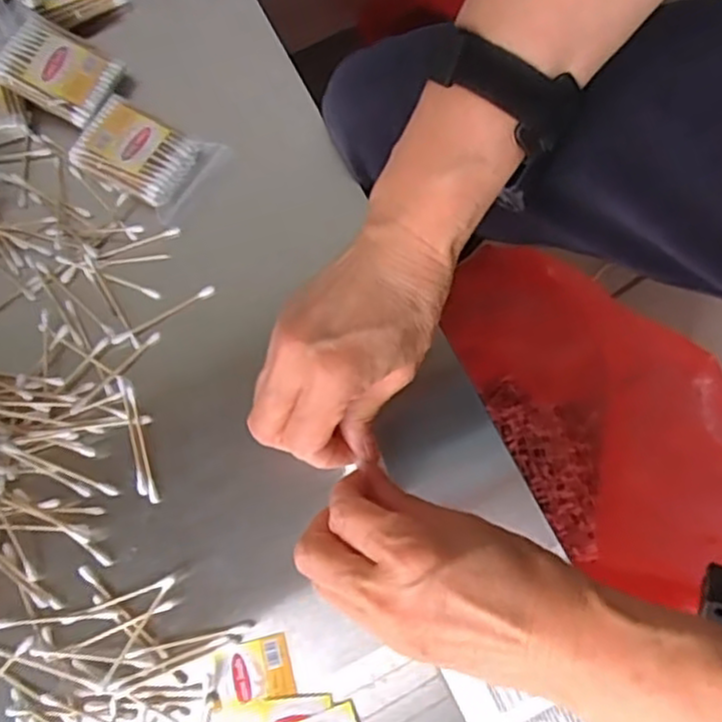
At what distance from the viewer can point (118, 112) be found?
1.501 feet

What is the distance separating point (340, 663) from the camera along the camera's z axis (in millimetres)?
418

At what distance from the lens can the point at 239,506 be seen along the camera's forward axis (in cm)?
43.7

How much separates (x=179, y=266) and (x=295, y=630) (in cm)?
23.4

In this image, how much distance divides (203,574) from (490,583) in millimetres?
200

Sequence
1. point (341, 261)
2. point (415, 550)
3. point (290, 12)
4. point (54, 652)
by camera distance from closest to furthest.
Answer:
point (415, 550) → point (341, 261) → point (54, 652) → point (290, 12)

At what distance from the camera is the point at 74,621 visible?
419 mm

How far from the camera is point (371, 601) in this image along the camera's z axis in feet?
0.966

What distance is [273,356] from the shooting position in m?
0.316

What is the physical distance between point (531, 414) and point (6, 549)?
583mm

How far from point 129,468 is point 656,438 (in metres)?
0.513

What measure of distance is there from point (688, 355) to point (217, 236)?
0.415 meters

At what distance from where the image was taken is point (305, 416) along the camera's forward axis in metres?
0.316

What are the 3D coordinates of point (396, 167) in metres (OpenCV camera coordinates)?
(0.015, -0.087, 0.309)

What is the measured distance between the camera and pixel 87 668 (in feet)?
1.342

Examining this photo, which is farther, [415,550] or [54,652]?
[54,652]

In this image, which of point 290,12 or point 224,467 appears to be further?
point 290,12

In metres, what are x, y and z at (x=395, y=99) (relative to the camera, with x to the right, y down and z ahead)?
(0.020, -0.156, 0.407)

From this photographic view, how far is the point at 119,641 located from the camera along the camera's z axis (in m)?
0.417

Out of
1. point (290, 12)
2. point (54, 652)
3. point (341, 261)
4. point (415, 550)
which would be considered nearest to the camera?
point (415, 550)

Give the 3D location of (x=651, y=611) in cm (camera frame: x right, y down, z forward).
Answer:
(10.9, 9.4, 27.6)

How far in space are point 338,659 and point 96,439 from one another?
197 mm

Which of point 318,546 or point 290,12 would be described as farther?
point 290,12
